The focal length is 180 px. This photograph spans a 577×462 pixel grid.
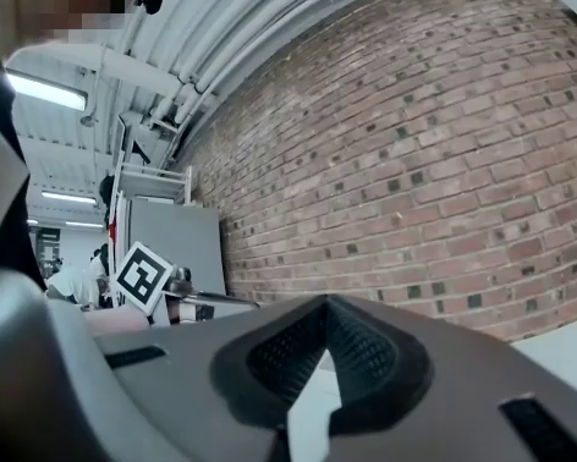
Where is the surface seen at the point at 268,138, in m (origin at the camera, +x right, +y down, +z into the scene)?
(-0.126, -0.498, 0.944)

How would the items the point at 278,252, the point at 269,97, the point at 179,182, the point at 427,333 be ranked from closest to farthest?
the point at 427,333, the point at 278,252, the point at 269,97, the point at 179,182

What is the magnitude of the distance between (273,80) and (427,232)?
1.214 meters

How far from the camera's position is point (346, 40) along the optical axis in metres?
0.600

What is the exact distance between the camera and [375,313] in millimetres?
82

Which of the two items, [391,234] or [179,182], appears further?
[179,182]

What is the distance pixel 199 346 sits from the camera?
6.1cm

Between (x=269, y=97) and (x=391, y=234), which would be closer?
(x=391, y=234)

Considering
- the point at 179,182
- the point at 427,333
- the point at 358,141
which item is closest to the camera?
the point at 427,333

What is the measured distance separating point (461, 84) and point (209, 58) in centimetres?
157.2

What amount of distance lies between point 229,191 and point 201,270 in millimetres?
515

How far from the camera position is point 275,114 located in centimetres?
91.5

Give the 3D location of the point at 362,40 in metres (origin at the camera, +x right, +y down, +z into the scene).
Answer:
(0.295, -0.887, 0.544)

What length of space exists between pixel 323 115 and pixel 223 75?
3.210 feet

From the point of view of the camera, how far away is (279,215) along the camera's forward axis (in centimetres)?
87.1

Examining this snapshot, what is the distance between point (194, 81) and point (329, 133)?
1344 mm

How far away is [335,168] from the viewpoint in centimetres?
66.2

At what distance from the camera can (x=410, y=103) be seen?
1.463ft

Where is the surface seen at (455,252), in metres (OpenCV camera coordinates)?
(0.466, 0.078, 0.393)

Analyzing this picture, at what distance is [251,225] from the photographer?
1023mm

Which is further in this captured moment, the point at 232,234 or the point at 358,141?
the point at 232,234

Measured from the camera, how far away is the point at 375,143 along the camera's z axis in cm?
54.6

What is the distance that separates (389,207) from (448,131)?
0.317m
